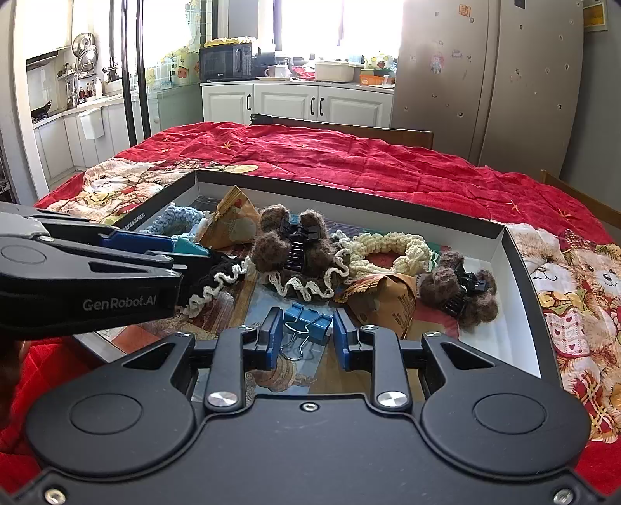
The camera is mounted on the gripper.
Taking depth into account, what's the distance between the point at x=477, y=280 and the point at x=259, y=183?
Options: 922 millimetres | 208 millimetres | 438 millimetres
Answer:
208 millimetres
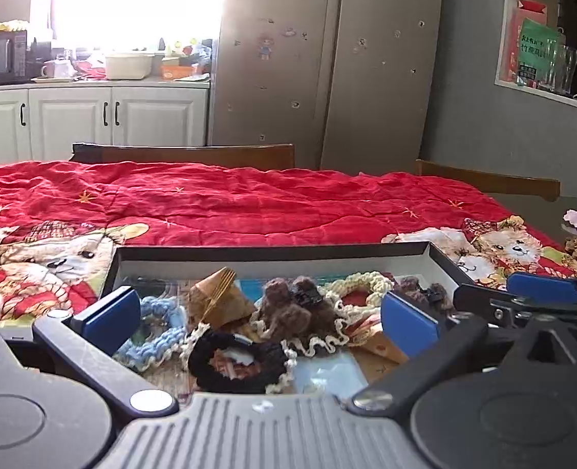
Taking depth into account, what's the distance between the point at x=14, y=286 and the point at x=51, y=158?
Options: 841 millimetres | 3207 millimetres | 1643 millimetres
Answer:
1643 millimetres
